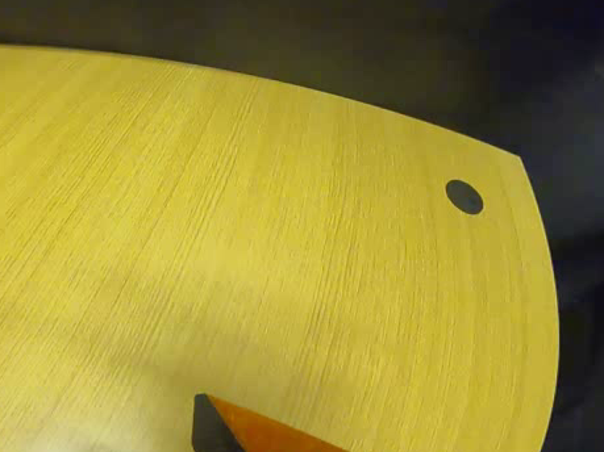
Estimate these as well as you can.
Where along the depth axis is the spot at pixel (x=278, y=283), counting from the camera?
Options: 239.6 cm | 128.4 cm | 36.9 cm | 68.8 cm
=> 36.9 cm
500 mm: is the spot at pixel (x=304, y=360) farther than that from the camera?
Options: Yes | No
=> No
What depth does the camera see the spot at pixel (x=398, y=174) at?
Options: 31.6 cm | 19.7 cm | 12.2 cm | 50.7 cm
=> 50.7 cm
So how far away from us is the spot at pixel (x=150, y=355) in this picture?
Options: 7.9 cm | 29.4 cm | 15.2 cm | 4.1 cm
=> 29.4 cm
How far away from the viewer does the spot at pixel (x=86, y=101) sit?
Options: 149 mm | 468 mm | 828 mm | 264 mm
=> 468 mm
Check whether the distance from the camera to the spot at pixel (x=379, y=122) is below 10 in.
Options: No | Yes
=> No
